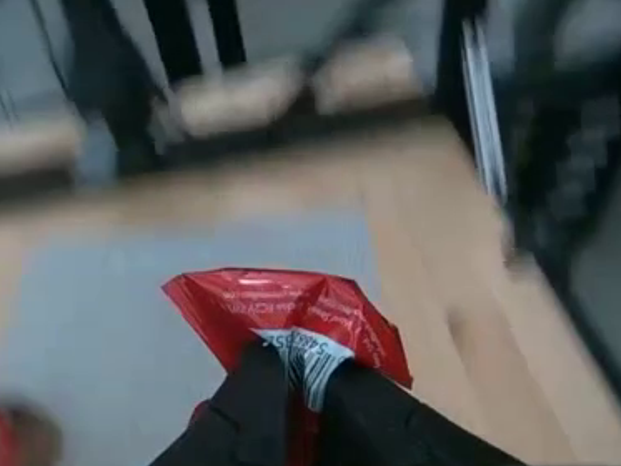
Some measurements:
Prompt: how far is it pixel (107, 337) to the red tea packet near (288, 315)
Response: ~420 millimeters

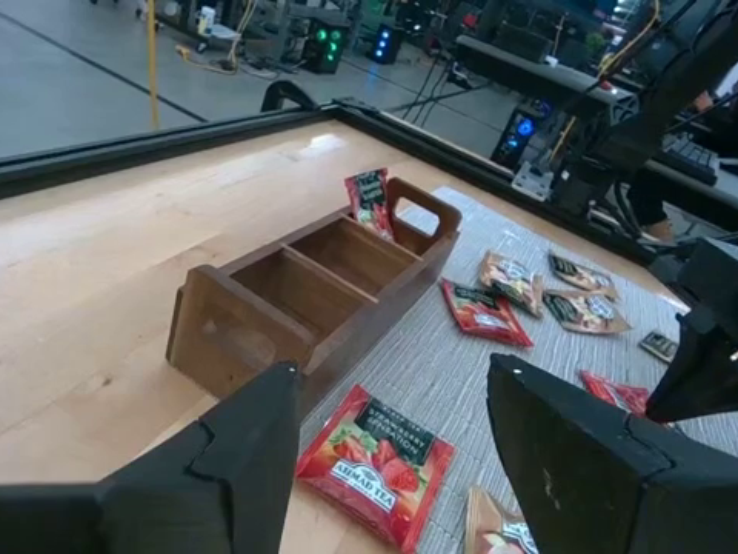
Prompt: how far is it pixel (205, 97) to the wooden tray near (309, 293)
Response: ~3244 millimeters

